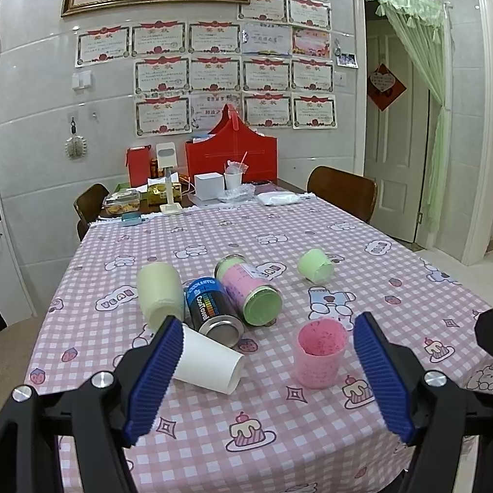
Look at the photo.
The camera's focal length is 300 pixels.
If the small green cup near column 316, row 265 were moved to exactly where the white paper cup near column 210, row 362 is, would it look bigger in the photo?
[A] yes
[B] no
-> [A] yes
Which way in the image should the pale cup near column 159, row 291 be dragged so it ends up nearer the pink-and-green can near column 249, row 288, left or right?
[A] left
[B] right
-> [B] right
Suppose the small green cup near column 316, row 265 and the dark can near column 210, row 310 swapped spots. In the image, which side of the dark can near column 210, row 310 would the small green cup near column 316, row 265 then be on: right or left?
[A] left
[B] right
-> [A] left
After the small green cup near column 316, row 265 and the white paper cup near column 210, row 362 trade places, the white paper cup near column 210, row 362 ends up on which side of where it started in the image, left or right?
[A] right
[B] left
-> [A] right
